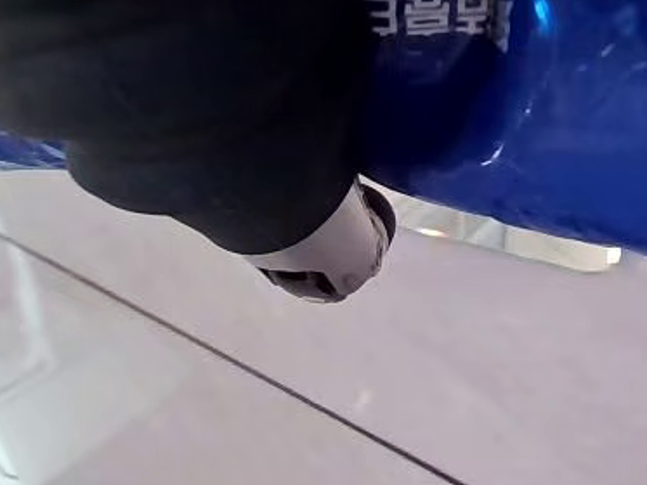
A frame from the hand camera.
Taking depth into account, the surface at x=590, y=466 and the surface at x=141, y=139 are 0.316m apart.
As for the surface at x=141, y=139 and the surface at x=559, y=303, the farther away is the surface at x=559, y=303.
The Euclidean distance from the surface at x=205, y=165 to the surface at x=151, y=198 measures 0.009m.
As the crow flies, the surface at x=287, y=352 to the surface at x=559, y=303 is 0.212m.
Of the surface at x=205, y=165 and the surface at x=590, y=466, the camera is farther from the surface at x=590, y=466.
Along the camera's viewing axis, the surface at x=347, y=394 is 0.391m out.
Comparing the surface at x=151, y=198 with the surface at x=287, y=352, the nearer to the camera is the surface at x=151, y=198.
